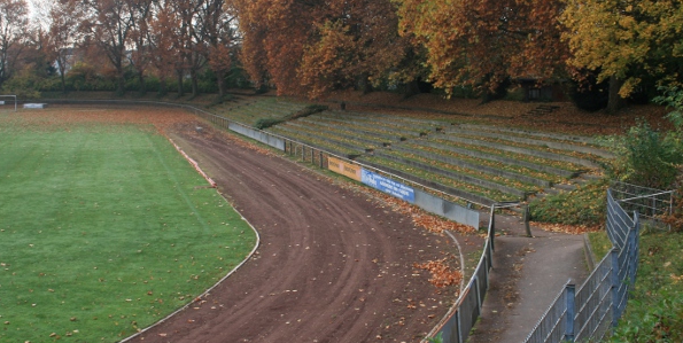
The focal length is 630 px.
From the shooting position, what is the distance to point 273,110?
177 feet

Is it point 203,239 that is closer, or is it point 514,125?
point 203,239

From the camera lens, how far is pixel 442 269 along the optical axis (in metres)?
15.0

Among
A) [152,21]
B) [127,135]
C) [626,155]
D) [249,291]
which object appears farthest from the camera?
[152,21]

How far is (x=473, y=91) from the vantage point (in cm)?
3856

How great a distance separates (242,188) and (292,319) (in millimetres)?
14616

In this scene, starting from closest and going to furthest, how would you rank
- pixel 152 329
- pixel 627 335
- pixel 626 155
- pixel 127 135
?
pixel 627 335 → pixel 152 329 → pixel 626 155 → pixel 127 135

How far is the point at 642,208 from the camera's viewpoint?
15.1 meters

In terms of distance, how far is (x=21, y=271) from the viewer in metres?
14.8

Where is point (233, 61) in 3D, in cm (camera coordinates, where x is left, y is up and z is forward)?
(1196, 1225, 7034)

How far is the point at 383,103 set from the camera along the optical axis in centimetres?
4785

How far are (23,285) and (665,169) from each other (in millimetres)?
15311

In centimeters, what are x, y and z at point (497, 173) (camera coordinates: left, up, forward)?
(-597, -8, 2413)

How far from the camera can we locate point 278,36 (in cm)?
4683

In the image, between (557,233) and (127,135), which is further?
(127,135)

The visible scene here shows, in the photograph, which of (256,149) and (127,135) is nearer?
(256,149)

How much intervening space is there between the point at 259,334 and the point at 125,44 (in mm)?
69265

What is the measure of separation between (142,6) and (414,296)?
63124mm

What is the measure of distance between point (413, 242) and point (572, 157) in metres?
9.25

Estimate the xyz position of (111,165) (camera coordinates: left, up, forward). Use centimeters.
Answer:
(1131, 30, 3156)

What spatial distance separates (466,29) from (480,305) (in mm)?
18981

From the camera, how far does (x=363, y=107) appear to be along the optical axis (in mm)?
48271

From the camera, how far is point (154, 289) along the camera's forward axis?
13662 millimetres
